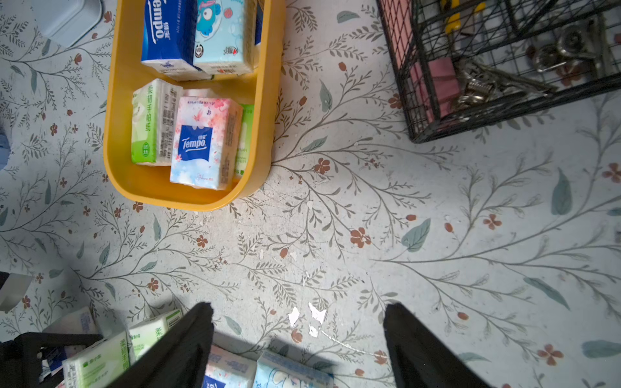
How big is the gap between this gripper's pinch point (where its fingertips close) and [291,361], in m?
0.170

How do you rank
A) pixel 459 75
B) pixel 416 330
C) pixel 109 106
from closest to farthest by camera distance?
1. pixel 416 330
2. pixel 459 75
3. pixel 109 106

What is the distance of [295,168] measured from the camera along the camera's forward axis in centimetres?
23.5

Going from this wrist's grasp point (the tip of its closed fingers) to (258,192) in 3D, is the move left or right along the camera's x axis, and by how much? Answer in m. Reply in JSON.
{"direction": "left", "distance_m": 0.048}

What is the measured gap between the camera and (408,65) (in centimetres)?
18.1

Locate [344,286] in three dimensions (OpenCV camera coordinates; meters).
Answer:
(0.043, 0.089, 0.217)

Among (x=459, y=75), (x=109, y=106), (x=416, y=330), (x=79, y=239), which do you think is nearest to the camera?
(x=416, y=330)

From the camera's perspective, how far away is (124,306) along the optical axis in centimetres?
28.5

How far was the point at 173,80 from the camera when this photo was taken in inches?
10.30

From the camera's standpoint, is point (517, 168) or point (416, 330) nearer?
point (416, 330)

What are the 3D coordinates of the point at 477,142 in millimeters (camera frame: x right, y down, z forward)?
(158, -40, 194)

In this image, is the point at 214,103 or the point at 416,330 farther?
the point at 214,103

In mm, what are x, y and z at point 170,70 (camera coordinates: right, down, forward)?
(-138, -118, 231)

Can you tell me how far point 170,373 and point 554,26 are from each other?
0.318 metres

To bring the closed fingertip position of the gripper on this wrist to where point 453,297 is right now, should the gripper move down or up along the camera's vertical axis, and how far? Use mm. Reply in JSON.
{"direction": "down", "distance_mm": 39}

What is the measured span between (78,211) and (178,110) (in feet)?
0.847

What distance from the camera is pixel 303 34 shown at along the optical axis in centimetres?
23.7

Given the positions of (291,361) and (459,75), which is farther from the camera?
(291,361)

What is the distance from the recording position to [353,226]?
0.713 ft

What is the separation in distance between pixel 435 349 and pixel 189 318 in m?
0.085

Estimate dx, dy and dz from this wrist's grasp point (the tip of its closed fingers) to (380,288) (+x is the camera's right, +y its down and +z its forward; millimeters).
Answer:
(76, 38, 114)

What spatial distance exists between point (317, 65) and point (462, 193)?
0.183 meters

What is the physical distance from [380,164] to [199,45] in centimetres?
19.7

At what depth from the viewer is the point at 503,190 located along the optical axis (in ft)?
0.617

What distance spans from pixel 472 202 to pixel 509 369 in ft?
0.433

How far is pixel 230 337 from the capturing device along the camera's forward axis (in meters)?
0.245

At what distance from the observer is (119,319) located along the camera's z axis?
0.286 m
